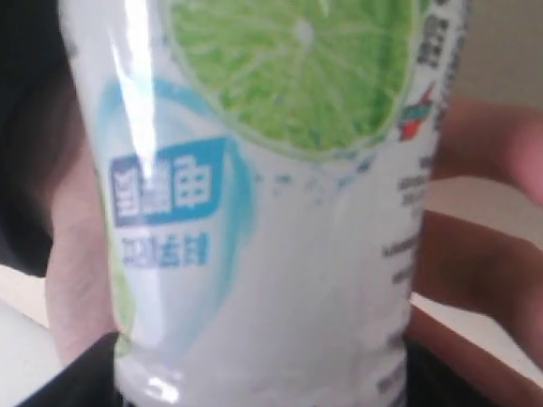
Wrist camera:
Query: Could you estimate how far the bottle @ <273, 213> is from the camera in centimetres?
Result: about 7.8 centimeters
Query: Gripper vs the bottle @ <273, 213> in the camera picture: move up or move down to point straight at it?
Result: up
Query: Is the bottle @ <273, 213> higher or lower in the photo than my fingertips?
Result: higher
